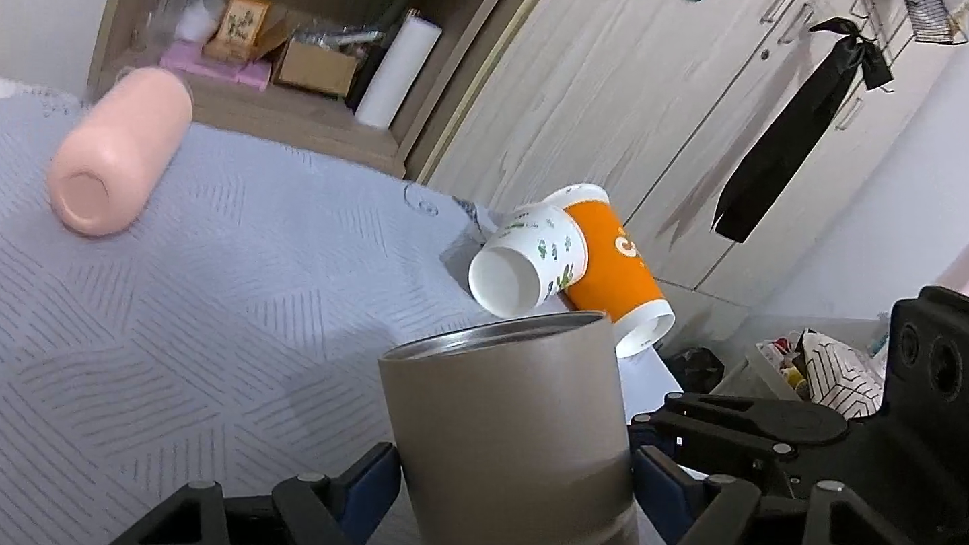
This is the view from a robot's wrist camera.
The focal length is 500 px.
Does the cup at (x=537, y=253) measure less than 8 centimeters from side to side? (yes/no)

Yes

